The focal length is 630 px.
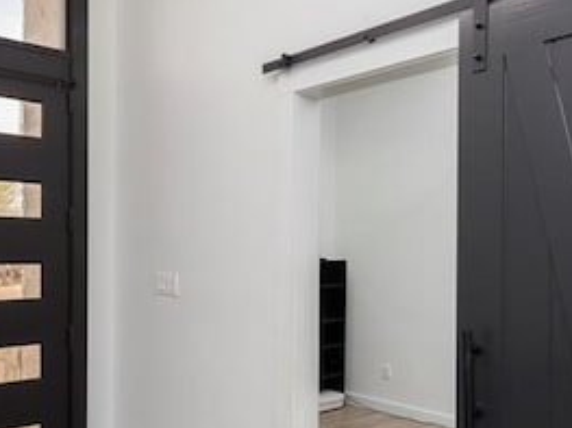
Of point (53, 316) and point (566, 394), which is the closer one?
point (566, 394)

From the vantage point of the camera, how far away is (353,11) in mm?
2466

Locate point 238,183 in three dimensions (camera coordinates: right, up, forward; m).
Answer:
(-0.23, 0.13, 2.90)

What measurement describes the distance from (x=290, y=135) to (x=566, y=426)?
4.95 ft

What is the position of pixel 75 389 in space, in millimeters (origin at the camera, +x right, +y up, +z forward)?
(-1225, -1020, 3447)

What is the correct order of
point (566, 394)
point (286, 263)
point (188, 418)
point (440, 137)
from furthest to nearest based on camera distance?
point (440, 137) → point (188, 418) → point (286, 263) → point (566, 394)

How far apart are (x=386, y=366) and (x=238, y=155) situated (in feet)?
11.9

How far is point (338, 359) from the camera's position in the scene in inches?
243

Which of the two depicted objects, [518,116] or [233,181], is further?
[233,181]

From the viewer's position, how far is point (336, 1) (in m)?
2.54

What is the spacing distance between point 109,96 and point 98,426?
199cm

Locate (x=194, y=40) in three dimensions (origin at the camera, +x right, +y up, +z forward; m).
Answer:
(-0.48, 0.87, 3.22)

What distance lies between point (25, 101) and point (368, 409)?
418cm

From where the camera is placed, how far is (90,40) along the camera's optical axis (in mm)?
3670

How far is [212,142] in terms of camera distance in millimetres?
3063

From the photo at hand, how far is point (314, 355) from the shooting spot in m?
2.67

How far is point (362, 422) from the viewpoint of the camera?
5.44 meters

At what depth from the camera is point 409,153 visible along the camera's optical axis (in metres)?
5.87

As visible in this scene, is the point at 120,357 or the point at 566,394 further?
the point at 120,357

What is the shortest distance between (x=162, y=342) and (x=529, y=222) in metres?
2.15

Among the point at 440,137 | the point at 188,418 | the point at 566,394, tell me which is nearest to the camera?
the point at 566,394

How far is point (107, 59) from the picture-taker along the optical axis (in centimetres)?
375

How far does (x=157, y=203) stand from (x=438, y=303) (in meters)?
3.07
